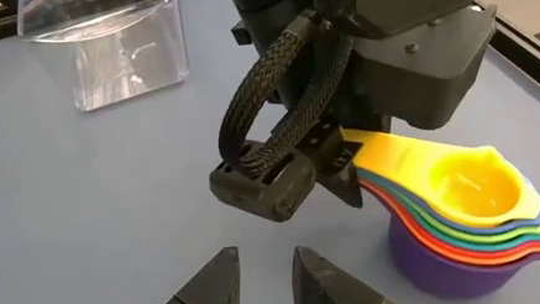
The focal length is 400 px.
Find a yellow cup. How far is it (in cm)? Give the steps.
Pixel: (470, 184)
Endpoints: (373, 172), (538, 194)
Apparent size = √((538 - 373)² + (194 - 172)²) = 166 px
Real size ≈ 9.1 cm
Distance from the camera = focal length × real size / apparent size = 400 × 9.1 / 166 = 21.9 cm
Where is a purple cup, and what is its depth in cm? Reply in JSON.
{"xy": [449, 278], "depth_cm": 24.0}
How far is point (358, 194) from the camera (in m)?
0.267
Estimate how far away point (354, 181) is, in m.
0.252
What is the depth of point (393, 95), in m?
0.196
